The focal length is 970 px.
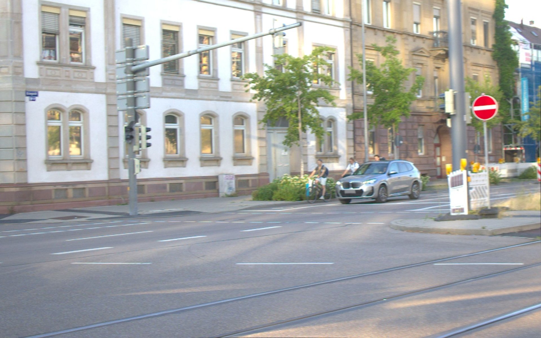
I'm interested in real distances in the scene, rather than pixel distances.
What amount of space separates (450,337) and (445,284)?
11.6ft

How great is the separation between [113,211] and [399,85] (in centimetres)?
1876

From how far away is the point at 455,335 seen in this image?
8.17 m

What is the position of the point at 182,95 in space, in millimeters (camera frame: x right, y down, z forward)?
(-3752, -3053, 42026)

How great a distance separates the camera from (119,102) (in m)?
38.7

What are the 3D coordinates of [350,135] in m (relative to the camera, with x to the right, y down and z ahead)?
(4.49, -1.67, 53.04)

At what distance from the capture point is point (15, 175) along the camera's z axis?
3484 centimetres

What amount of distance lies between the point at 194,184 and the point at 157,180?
238 cm

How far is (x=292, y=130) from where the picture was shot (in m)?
49.6

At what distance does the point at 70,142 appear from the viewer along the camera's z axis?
36843 millimetres

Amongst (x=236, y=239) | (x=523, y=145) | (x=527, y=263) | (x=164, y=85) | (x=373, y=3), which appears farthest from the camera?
(x=523, y=145)

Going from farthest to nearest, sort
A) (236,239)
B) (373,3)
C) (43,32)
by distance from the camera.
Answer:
(373,3) → (43,32) → (236,239)

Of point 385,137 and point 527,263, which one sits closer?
point 527,263

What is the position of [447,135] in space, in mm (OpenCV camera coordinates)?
(11785, -1978, 63793)

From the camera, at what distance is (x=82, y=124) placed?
3741 cm

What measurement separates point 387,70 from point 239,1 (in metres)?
8.80

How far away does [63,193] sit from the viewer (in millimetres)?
36306

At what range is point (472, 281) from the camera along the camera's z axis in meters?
11.8

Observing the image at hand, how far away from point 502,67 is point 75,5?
40.8 metres

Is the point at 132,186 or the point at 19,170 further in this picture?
the point at 132,186

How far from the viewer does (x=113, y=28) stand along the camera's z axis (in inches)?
1520

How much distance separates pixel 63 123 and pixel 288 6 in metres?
16.5

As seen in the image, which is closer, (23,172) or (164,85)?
(23,172)
